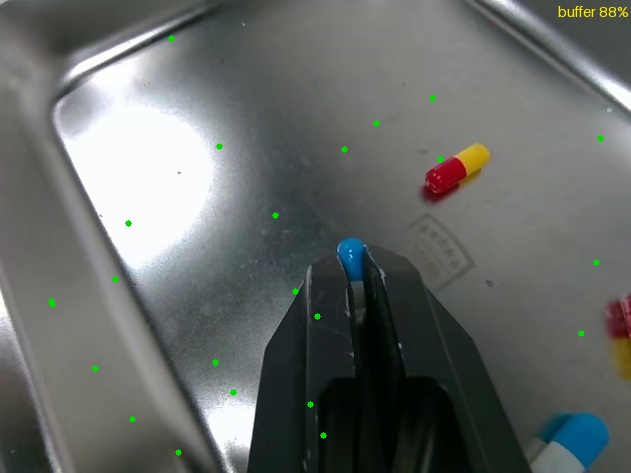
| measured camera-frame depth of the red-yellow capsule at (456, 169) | 11.6cm |
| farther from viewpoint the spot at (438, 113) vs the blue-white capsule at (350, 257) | the spot at (438, 113) |
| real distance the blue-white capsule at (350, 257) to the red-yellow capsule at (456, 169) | 4.5cm |
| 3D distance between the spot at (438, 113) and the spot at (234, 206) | 7.4cm |
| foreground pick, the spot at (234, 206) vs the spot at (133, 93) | the spot at (234, 206) |
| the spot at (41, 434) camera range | 8.5cm |
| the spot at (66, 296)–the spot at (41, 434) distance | 3.3cm |
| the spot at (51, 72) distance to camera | 13.7cm |
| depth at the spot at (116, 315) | 9.8cm |
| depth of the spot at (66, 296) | 10.0cm |
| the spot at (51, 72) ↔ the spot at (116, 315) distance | 9.9cm |
